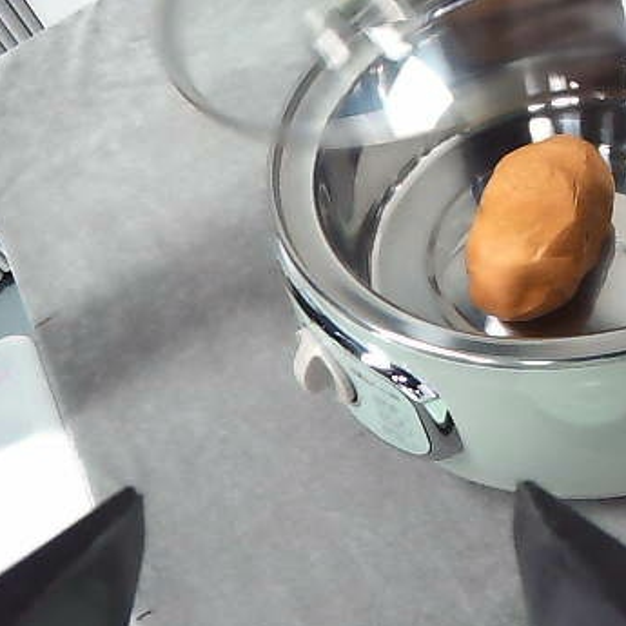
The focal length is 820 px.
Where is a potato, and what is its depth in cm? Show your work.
Pixel: (541, 225)
Opposite edges: (503, 320), (576, 138)
Apparent size = sqrt((576 - 503)^2 + (320 - 138)^2) = 196 px
True size ≈ 8.7 cm
Distance = focal length * true size / apparent size = 820 * 8.7 / 196 = 36.4 cm
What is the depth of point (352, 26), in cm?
40.1
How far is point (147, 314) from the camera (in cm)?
52.1
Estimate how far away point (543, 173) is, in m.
0.355
